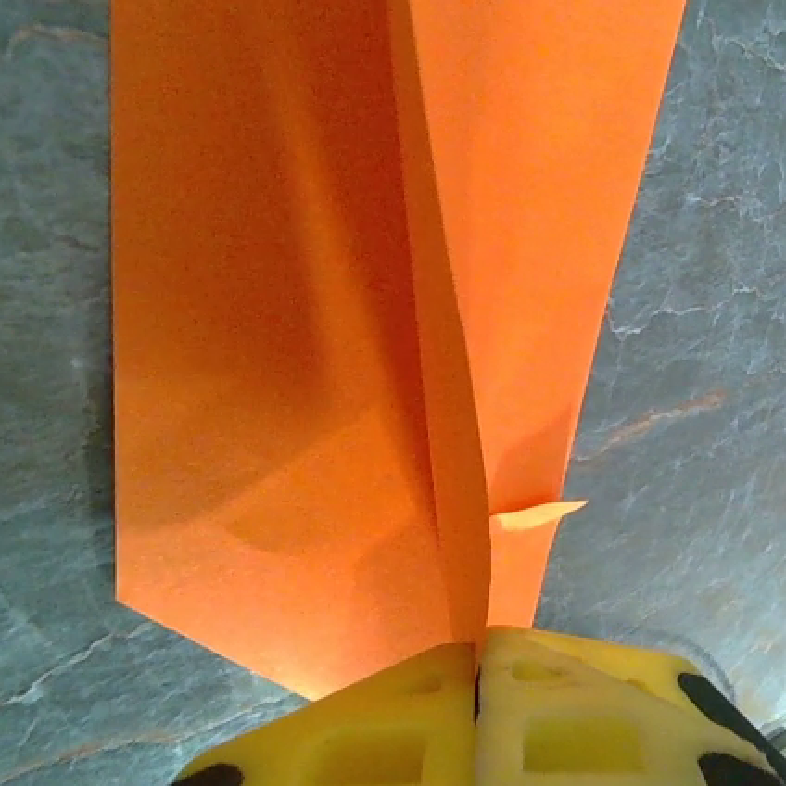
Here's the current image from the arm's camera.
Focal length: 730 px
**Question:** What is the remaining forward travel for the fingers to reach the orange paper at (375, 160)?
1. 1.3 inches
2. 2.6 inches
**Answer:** 1

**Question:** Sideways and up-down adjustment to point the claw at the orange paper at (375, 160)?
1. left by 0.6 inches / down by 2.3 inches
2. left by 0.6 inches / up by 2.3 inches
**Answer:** 2

